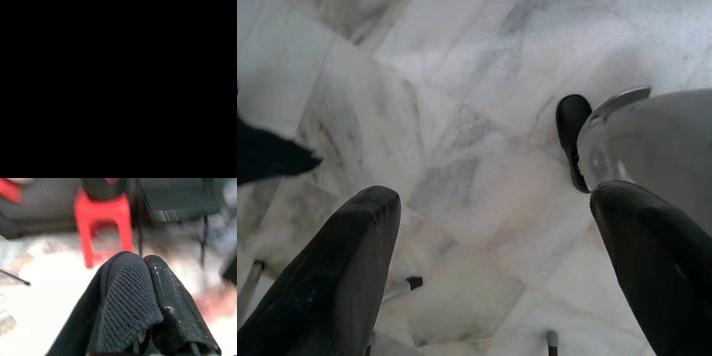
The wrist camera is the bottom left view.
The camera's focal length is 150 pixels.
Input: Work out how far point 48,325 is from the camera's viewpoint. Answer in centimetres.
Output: 81.8 cm
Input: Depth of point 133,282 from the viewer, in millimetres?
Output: 60 mm
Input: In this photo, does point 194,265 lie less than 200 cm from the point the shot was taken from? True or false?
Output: True
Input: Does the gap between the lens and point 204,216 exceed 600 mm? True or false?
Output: True
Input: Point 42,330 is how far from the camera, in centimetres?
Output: 80.4 cm
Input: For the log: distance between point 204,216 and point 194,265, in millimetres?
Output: 336 mm
